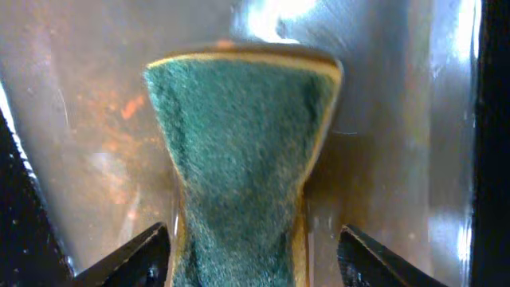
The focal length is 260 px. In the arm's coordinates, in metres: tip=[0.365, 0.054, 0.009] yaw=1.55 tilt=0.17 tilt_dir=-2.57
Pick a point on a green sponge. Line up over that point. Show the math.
Green sponge: pixel (238, 159)
Where the gripper would land: (252, 237)
Offset right in the image ≈ -0.005 m
Offset up in the image ≈ 0.030 m
Image right, in the arm's axes = (cos(yaw), sin(yaw)) = (cos(1.55), sin(1.55)) = (0.021, 1.000)
Image up, in the arm's axes = (-sin(yaw), cos(yaw)) = (-1.000, 0.021)
Move = offset right × image right + offset up × image up = -0.005 × (0.021, 1.000) + 0.030 × (-1.000, 0.021) = (-0.030, -0.004) m
Target = tip + move = (0.365, 0.054) + (-0.030, -0.004) = (0.335, 0.050) m
Length of the move = √((-0.030)² + (-0.004)²) = 0.030 m
Lined up before the move (within 0.02 m)? 0.030 ≥ 0.02, so no
